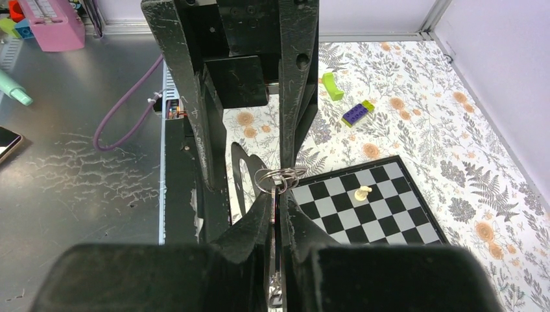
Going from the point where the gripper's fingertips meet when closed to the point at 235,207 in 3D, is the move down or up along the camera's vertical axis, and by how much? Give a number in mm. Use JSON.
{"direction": "down", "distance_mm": 76}

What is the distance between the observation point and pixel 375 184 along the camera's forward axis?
58.8 centimetres

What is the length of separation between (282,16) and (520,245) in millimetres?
709

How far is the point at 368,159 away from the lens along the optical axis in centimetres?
63.9

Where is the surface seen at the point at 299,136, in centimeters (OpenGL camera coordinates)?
(1.6, 1.6, -19.6)

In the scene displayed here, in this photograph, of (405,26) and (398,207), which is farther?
(405,26)

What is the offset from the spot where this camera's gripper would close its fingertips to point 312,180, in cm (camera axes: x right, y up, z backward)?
(7.2, -2.5, -42.6)

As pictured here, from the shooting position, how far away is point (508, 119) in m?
0.726

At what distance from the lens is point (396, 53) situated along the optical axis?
0.837 meters

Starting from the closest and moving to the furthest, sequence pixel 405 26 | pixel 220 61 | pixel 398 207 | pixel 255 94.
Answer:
pixel 220 61, pixel 255 94, pixel 398 207, pixel 405 26

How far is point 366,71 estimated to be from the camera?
784 millimetres

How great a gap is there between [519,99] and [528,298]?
0.462m

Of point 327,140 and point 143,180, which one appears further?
point 327,140

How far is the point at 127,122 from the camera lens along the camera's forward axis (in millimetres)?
612

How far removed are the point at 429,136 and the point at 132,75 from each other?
747mm

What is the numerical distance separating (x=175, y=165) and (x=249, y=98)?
40.1cm

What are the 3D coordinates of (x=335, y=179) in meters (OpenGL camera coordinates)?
(0.120, -0.041, -0.582)

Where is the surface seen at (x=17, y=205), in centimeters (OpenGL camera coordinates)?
(-47.0, -8.4, -50.1)

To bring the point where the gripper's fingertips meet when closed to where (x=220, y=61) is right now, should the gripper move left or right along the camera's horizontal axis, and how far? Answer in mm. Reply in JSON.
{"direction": "left", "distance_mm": 38}

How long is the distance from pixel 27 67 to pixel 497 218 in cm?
112.6

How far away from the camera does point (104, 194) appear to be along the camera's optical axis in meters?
0.528

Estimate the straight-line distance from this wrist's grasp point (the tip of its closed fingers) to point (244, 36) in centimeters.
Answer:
10.2

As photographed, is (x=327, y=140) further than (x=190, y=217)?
Yes

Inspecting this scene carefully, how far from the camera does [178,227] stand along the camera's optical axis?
0.515 m

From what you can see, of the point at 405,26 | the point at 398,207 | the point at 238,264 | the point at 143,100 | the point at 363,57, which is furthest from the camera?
the point at 405,26

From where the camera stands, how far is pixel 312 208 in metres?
0.544

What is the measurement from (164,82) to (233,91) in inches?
21.29
